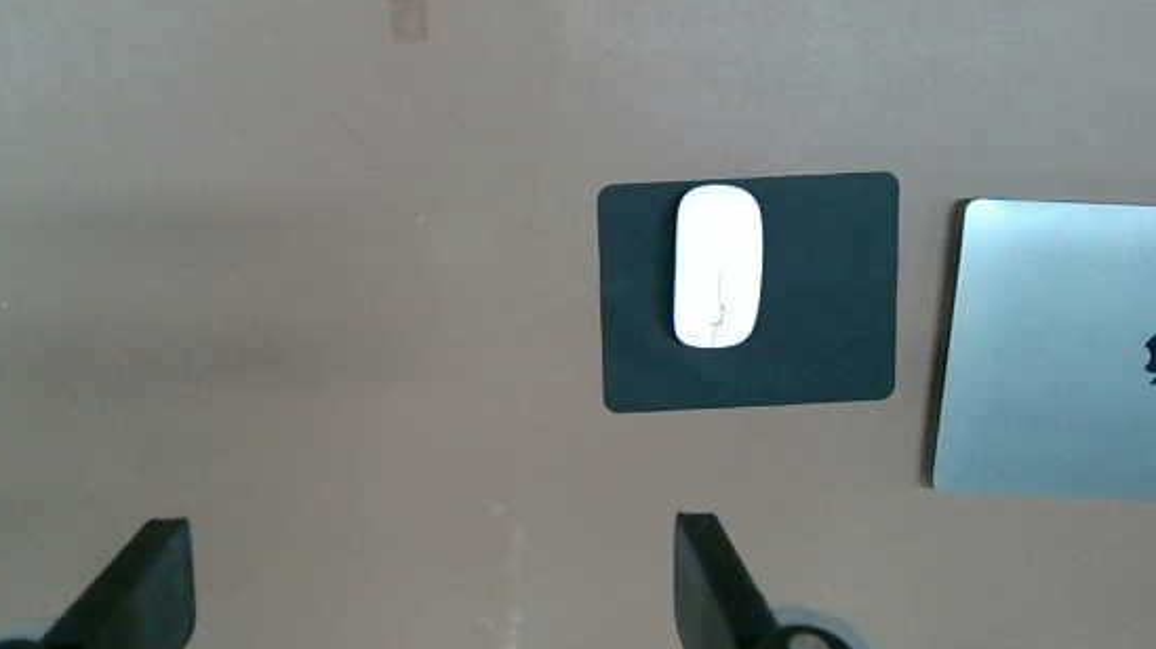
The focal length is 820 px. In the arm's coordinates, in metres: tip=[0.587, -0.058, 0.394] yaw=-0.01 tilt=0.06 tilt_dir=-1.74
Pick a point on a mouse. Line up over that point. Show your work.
Mouse: pixel (719, 228)
Where the gripper would land: (479, 224)
Gap right in the picture: about 0.162 m
Gap up in the picture: about -0.004 m
Picture right, in the arm's axes = (cos(yaw), sin(yaw)) = (cos(-0.01), sin(-0.01)) = (1.000, -0.010)
Picture up, in the arm's axes = (-sin(yaw), cos(yaw)) = (0.010, 1.000)
Move = gap right * picture right + gap up * picture up = 0.162 * (1.000, -0.010) + (-0.004) * (0.010, 1.000) = (0.162, -0.006) m
Goal = tip + move = (0.587, -0.058) + (0.162, -0.006) = (0.749, -0.064) m
Length of the move = sqrt(0.162^2 + (-0.006)^2) = 0.162 m
Lined up already (within 0.02 m)? 0.162 >= 0.02, so no
